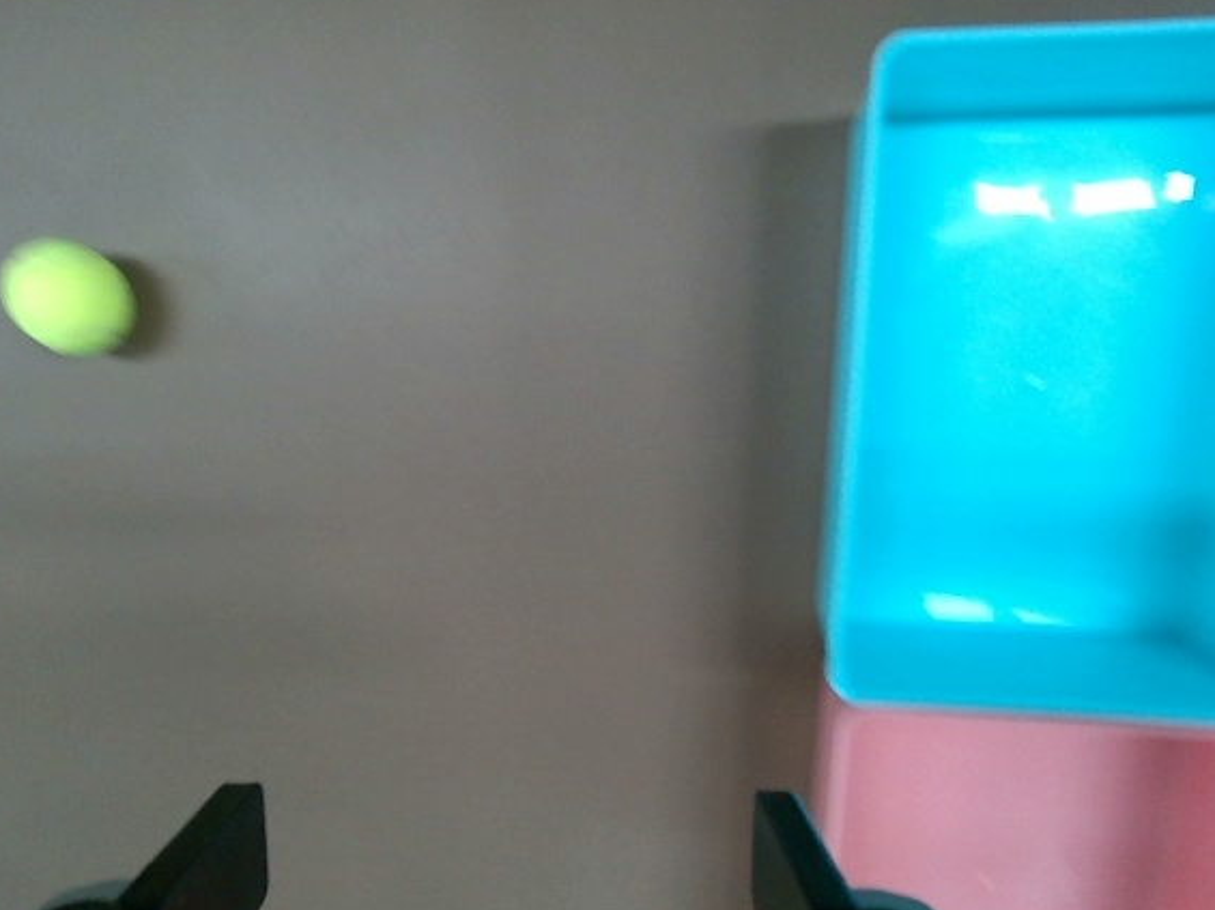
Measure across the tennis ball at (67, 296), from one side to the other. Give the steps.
True span ≈ 6.7 cm
Opposite edges: (67, 242), (67, 353)
Apparent span = 353 - 242 = 111 px
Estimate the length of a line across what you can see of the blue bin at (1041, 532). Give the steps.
True span ≈ 31.9 cm
Opposite edges: (1037, 29), (1037, 713)
Apparent span = 713 - 29 = 684 px
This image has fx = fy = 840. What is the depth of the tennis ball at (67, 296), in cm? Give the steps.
Distance = focal length · true span / apparent span = 840 · 6.7 / 111 = 50.7 cm
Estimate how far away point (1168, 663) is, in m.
0.465
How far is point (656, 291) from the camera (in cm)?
49.9
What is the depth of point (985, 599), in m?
0.511
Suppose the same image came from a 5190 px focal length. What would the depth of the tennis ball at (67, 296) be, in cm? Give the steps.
Distance = focal length · true span / apparent span = 5190 · 6.7 / 111 = 313.3 cm
